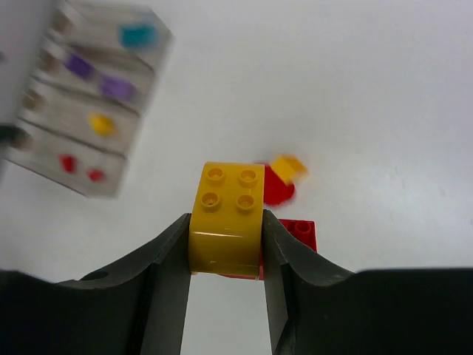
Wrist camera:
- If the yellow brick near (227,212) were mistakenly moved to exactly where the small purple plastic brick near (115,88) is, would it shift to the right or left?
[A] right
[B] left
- [B] left
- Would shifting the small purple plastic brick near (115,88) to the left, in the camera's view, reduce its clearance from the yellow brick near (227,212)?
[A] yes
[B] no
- [B] no
